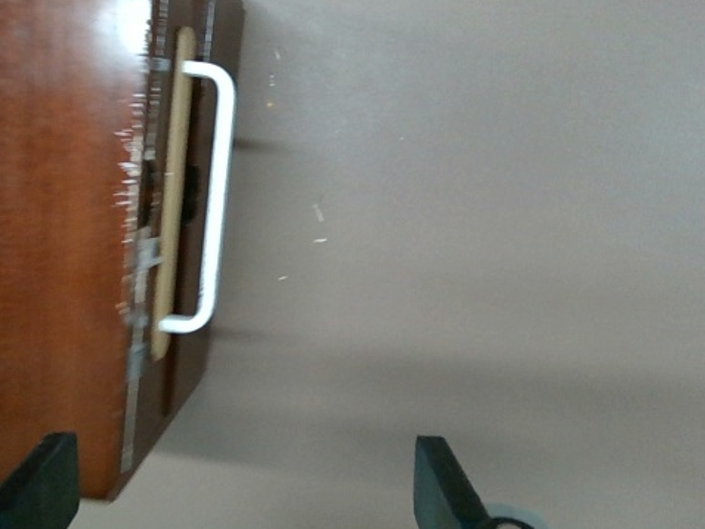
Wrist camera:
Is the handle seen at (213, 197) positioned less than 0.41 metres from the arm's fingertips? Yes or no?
yes

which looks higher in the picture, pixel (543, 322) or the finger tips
pixel (543, 322)

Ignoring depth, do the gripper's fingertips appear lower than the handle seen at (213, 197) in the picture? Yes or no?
yes

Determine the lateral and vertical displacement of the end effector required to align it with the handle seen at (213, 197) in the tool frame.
left 0.032 metres, up 0.067 metres

